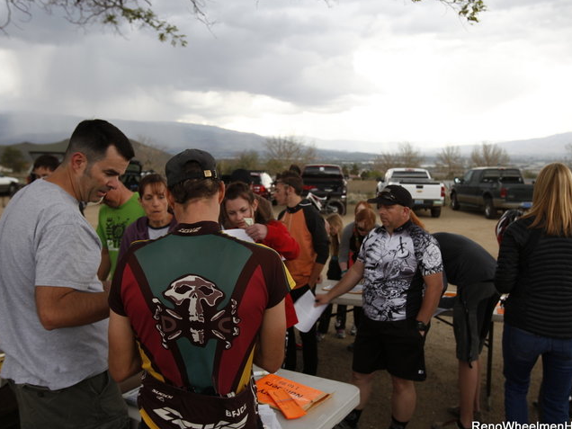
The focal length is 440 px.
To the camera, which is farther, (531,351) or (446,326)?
(446,326)

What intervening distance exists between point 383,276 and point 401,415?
42.4 inches

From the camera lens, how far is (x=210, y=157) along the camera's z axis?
1.64 m

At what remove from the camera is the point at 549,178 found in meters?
2.65

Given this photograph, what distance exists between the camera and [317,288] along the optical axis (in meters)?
4.65

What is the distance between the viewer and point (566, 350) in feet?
8.62

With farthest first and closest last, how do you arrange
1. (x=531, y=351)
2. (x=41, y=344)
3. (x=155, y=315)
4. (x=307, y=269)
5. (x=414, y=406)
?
1. (x=307, y=269)
2. (x=414, y=406)
3. (x=531, y=351)
4. (x=41, y=344)
5. (x=155, y=315)

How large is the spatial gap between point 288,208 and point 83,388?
283 centimetres

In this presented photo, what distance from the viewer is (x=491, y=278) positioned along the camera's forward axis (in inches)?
134

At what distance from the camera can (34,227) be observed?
1.72 meters

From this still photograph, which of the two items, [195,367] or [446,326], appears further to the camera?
[446,326]

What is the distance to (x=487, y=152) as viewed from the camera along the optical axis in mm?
44757

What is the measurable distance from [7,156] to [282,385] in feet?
198

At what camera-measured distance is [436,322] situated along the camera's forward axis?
6.13 meters

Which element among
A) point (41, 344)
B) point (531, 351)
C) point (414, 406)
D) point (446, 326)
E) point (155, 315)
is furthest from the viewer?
point (446, 326)

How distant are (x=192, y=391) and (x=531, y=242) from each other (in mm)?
2209

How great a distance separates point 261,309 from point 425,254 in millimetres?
1960

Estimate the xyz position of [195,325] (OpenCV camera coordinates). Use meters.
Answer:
(-0.28, 0.35, 1.39)

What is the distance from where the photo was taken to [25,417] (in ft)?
5.93

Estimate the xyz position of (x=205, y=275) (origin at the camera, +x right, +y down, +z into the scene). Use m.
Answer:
(-0.25, 0.19, 1.38)

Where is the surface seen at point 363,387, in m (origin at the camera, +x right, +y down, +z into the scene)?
(0.61, 1.34, 3.39)

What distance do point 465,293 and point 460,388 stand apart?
840mm

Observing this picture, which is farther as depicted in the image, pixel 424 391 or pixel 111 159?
pixel 424 391
